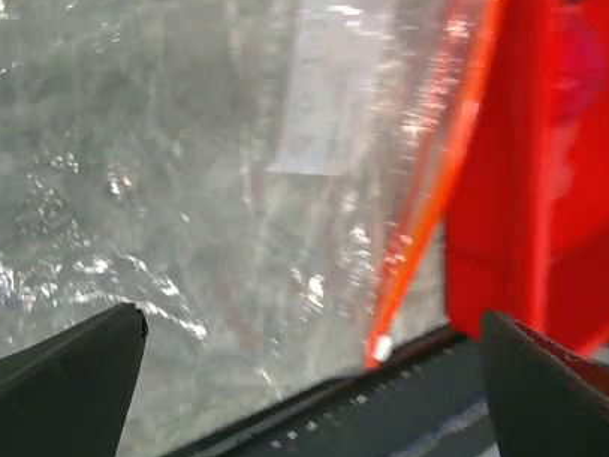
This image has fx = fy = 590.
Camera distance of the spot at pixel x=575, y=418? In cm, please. 8.8
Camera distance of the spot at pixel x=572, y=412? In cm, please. 8.9
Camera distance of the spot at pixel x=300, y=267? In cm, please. 30.4
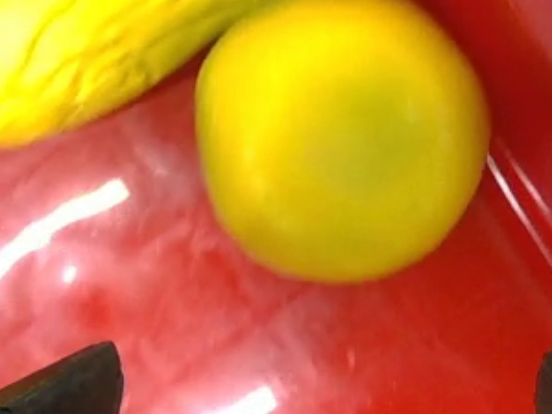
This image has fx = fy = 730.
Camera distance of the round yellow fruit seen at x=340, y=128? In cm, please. 16.4
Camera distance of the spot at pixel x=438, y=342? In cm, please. 23.0
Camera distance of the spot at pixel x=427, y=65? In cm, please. 16.5
